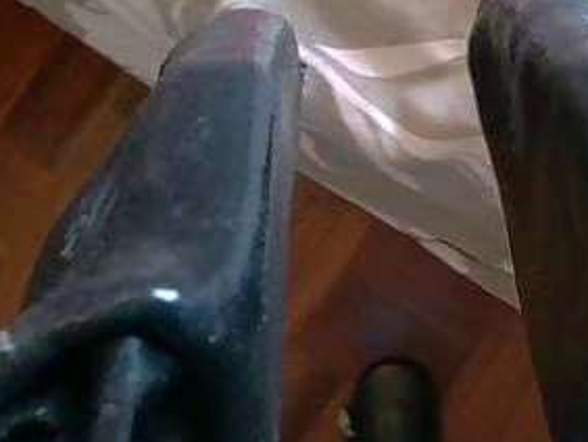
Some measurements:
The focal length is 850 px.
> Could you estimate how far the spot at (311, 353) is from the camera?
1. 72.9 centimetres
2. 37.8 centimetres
1. 72.9 centimetres
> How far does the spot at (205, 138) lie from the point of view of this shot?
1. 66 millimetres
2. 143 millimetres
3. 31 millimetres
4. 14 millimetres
1. 66 millimetres
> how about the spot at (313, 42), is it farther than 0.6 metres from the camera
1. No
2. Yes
1. No
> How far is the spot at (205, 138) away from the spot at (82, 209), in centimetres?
1.1 centimetres
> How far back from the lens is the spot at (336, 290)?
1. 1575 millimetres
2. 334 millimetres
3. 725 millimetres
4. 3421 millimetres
3. 725 millimetres
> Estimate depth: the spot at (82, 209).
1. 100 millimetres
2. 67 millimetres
2. 67 millimetres
